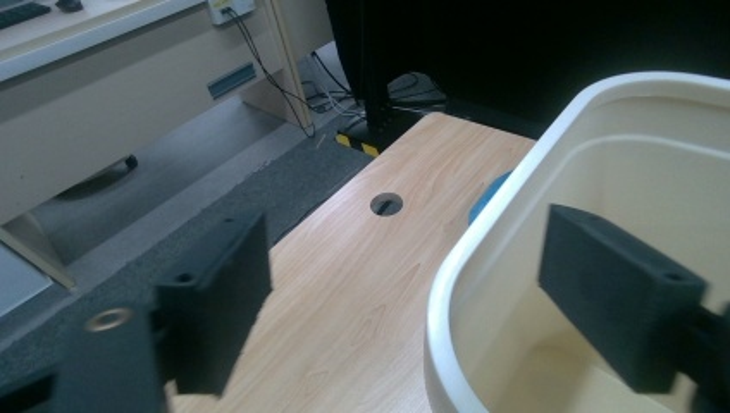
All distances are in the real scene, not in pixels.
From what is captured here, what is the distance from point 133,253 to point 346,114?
3.583ft

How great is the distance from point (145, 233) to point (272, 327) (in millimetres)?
1259

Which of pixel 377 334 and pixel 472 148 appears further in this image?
pixel 472 148

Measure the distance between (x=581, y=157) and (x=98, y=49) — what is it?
1.357 meters

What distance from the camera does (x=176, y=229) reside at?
1.438 meters

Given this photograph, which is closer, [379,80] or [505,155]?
[505,155]

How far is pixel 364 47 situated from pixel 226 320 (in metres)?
1.480

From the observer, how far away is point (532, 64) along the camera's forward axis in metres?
1.207

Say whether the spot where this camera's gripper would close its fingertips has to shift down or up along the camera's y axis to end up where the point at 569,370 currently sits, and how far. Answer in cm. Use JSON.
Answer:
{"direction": "down", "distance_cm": 13.2}

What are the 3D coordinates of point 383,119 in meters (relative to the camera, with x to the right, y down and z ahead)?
(0.075, -0.385, 1.664)

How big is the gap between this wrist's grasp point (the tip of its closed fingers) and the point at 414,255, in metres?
0.383

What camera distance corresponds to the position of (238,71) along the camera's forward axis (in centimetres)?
145.4

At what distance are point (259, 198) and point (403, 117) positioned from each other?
73.3 cm

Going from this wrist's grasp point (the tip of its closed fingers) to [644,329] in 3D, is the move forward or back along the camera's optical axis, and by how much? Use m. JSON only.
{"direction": "back", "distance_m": 0.045}

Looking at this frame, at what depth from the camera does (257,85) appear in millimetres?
1842

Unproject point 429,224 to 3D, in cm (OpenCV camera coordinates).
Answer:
(8.8, 2.6, 52.2)

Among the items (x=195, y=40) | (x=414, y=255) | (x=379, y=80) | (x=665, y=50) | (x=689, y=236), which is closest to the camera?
(x=689, y=236)

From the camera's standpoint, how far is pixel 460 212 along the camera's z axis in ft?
1.739

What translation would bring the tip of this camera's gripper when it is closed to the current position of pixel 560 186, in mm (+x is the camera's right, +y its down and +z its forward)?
(84, -17, 66)

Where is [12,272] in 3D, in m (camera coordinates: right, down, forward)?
(-1.103, 0.208, 1.160)

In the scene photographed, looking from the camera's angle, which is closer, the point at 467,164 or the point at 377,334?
the point at 377,334

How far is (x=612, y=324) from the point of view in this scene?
76 mm

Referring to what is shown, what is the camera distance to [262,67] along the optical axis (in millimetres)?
1508

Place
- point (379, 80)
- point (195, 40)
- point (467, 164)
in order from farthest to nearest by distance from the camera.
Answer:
1. point (379, 80)
2. point (195, 40)
3. point (467, 164)

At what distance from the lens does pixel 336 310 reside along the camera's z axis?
447 millimetres

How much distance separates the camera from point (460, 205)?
53.9 cm
